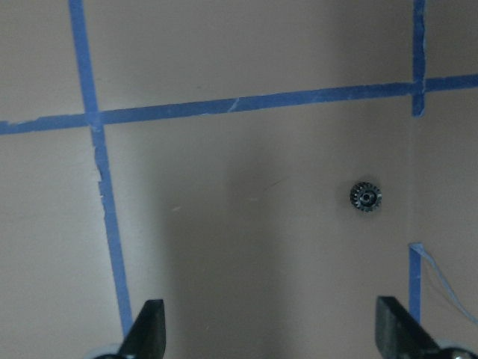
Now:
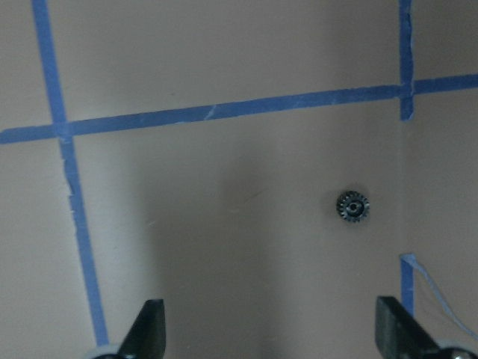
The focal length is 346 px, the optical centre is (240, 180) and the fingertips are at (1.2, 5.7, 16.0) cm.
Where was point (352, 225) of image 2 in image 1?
[365, 214]
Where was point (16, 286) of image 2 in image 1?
[48, 266]
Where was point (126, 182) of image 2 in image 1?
[152, 170]
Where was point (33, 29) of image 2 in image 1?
[69, 23]
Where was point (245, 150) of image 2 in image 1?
[265, 141]
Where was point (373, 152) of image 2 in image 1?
[385, 146]
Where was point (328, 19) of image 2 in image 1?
[345, 19]
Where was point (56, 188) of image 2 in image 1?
[87, 173]
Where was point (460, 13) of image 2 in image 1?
[470, 17]
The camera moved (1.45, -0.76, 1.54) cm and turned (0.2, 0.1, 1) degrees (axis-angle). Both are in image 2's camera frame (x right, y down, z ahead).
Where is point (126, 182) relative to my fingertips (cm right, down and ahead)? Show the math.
Same point in image 1: (152, 170)
Lens distortion: small
With the camera's turn undone = (152, 170) rotated by (-0.2, -0.1, -1) degrees = (151, 173)
Disparity in x = 151 − 126 = 25 px
Pixels from centre = 151 − 240 = -89 px
Depth = (focal length × move right − pixels from centre × move ahead) / disparity = (346 × 1.45 − (-89) × 1.54) / 25 = (501.7 − (-137.06)) / 25 = 638.76 / 25 = 25.6 cm
Right of the camera = (x − centre x) × depth / focal length = (126 − 240) × 25.6 / 346 = -8.4 cm
Down from the camera = (y − centre y) × depth / focal length = (182 − 180) × 25.6 / 346 = 0.1 cm
From the fingertips = (right, down, depth) − fingertips = (-8.4, 0.1, 25.6) − (1.2, 5.7, 16.0) = (-9.6, -5.6, 9.6) cm
Would the fingertips close on that exact spot? no
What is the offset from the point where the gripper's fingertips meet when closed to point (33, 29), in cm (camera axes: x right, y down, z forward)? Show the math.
Same point in image 1: (69, 23)
Lens distortion: small
With the camera's turn undone = (69, 23) rotated by (-0.2, -0.1, -1) degrees = (66, 27)
Disparity in x = 66 − 33 = 33 px
Pixels from centre = 66 − 240 = -174 px
Depth = (focal length × move right − pixels from centre × move ahead) / disparity = (346 × 1.45 − (-174) × 1.54) / 33 = (501.7 − (-267.96)) / 33 = 769.66 / 33 = 23.3 cm
Right of the camera = (x − centre x) × depth / focal length = (33 − 240) × 23.3 / 346 = -13.9 cm
Down from the camera = (y − centre y) × depth / focal length = (29 − 180) × 23.3 / 346 = -10.2 cm
From the fingertips = (right, down, depth) − fingertips = (-13.9, -10.2, 23.3) − (1.2, 5.7, 16.0) = (-15.1, -15.9, 7.3) cm
Would the fingertips close on that exact spot? no
